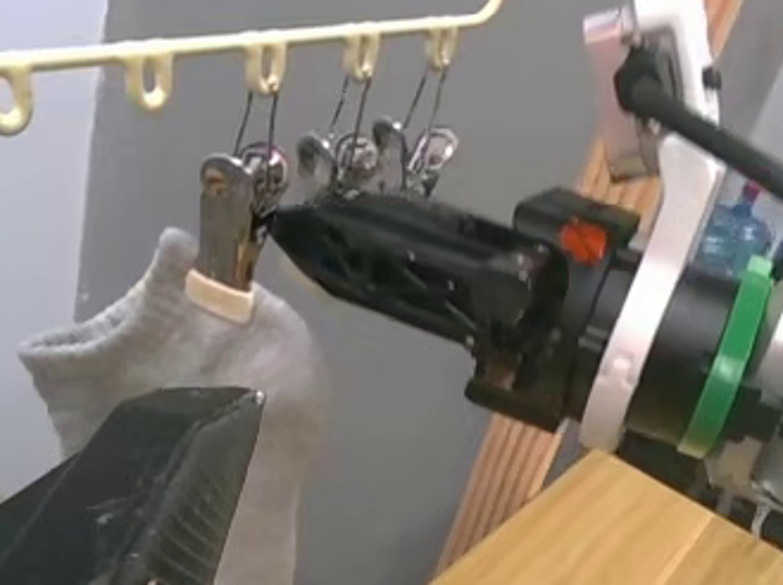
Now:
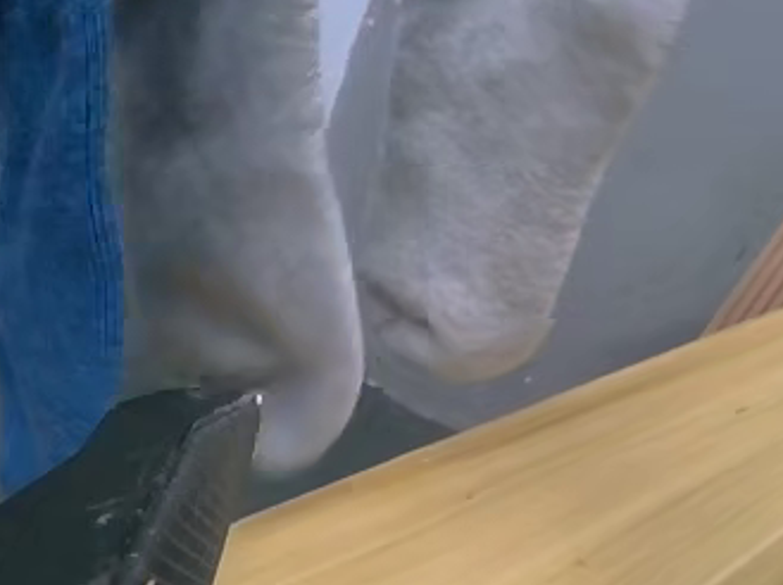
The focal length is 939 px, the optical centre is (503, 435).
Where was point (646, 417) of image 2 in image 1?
out of view
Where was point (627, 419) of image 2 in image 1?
out of view
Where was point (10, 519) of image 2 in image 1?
on the gripper
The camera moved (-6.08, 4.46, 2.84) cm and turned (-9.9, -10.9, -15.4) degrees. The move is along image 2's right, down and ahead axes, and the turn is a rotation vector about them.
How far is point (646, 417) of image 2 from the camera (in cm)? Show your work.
Match in image 1: out of view, so can't triangulate
Estimated depth: about 44.1 cm
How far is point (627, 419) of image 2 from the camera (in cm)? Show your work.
Match in image 1: out of view, so can't triangulate
Estimated depth: about 43.5 cm
